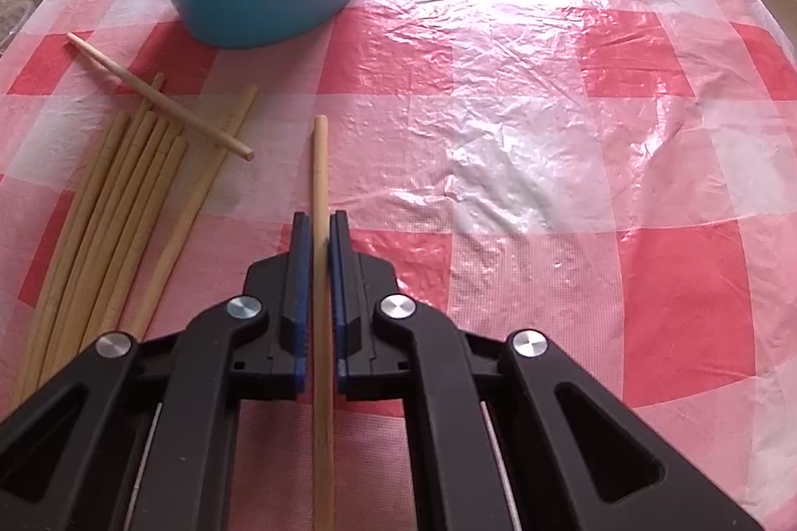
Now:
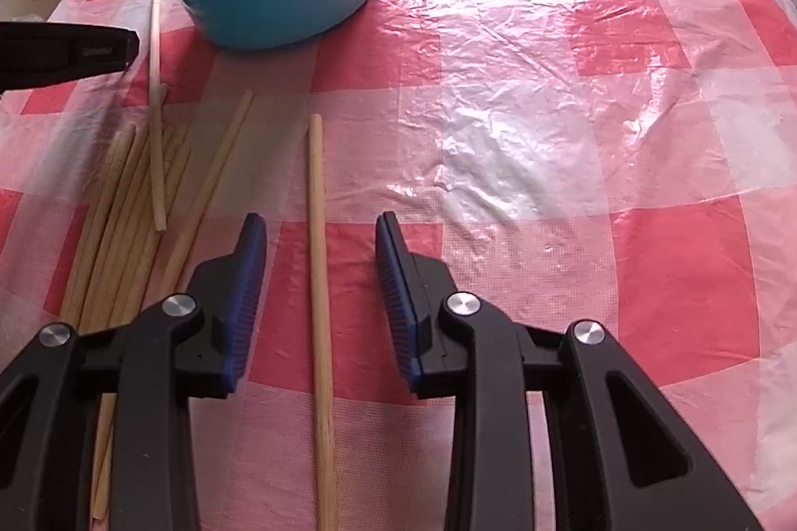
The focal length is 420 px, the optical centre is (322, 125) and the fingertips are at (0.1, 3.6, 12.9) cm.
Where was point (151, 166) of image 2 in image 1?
[143, 157]
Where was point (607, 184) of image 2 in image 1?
[614, 203]
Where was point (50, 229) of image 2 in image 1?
[30, 215]
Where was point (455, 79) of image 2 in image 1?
[466, 91]
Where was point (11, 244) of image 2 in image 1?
out of view
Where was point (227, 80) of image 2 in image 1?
[224, 76]
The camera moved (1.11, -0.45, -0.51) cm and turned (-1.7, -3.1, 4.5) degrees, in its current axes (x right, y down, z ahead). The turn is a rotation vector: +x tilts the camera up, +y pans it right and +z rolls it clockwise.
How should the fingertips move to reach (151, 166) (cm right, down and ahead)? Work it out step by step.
In image 1: (143, 157)
Lens distortion: small
Corrected for the turn = (143, 157) rotated by (1.7, 3.1, -4.5) degrees = (172, 157)
Shift in x = 172 - 151 = 21 px
Pixels from centre = 172 - 322 = -150 px
Depth = (focal length * move right - pixels from centre * move ahead) / shift = (420 * 1.11 - (-150) * (-0.51)) / 21 = (466.2 - 76.5) / 21 = 389.7 / 21 = 18.6 cm
Right of the camera ~ -8.1 cm
Down from the camera ~ 2.0 cm
From the fingertips = (right, down, depth) - fingertips = (-8.1, 2.0, 18.6) - (0.1, 3.6, 12.9) = (-8.2, -1.6, 5.7) cm
Would closing now pinch that exact spot? no
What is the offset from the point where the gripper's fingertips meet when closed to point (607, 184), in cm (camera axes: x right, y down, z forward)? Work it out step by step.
In image 1: (614, 203)
Lens distortion: too large to triangulate
Depth ~ 11.2 cm
Right of the camera ~ 9.2 cm
Down from the camera ~ 1.9 cm
From the fingertips = (right, down, depth) - fingertips = (9.2, 1.9, 11.2) - (0.1, 3.6, 12.9) = (9.1, -1.7, -1.7) cm
Would closing now pinch that exact spot? no
